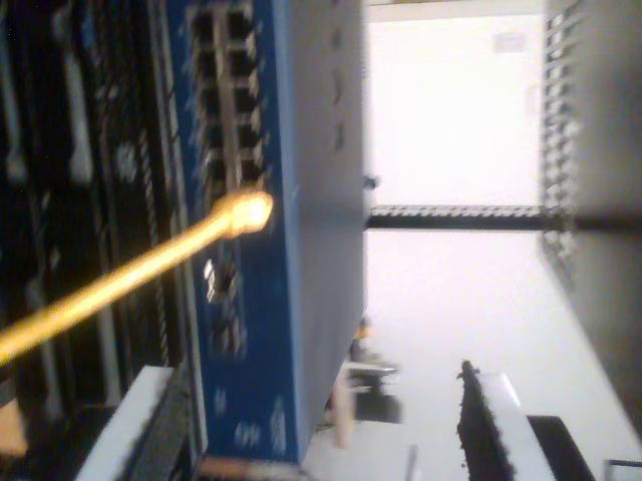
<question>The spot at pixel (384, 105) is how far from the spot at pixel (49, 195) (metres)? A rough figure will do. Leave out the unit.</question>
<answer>2.1</answer>
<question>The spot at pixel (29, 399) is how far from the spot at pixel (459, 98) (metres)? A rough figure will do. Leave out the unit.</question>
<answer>2.1</answer>
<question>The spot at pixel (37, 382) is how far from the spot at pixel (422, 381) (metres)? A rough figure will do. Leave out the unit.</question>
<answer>2.4</answer>
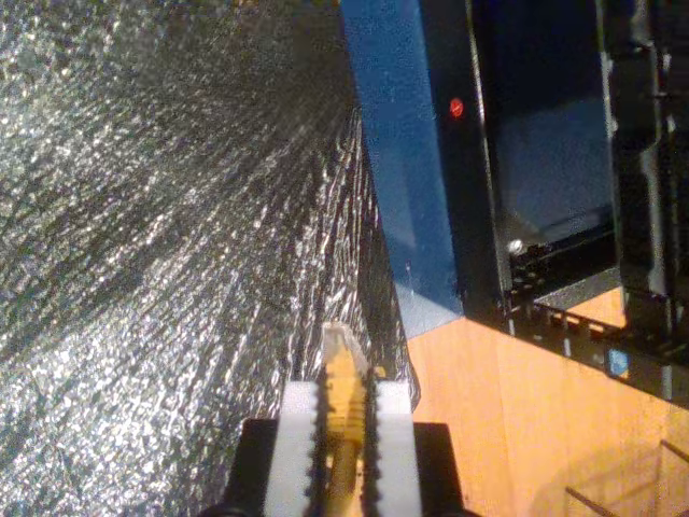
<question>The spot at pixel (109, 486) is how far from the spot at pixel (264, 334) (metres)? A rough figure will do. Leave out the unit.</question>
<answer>0.1</answer>
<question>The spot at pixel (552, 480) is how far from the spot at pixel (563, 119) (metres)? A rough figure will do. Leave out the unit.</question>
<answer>1.6</answer>
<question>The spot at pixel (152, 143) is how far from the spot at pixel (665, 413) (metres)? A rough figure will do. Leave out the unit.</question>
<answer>2.2</answer>
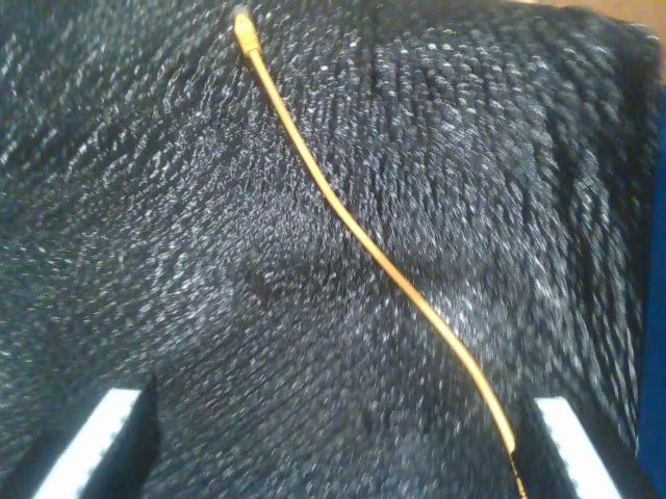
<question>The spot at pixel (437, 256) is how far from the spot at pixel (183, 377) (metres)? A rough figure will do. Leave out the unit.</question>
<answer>0.2</answer>
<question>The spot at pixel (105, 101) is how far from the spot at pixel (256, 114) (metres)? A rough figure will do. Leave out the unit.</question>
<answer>0.1</answer>
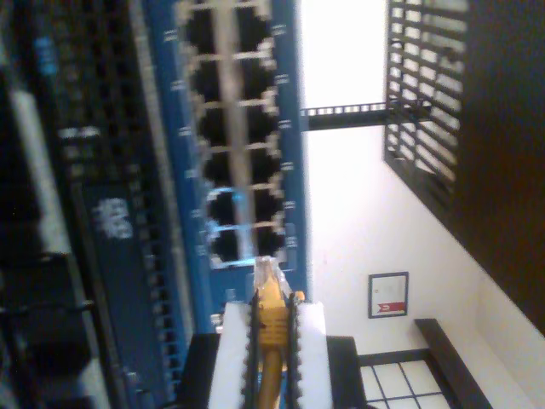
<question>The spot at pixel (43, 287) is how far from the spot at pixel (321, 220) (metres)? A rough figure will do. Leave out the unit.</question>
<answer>3.1</answer>
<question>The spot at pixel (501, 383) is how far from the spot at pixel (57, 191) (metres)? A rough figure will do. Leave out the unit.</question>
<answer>3.9</answer>
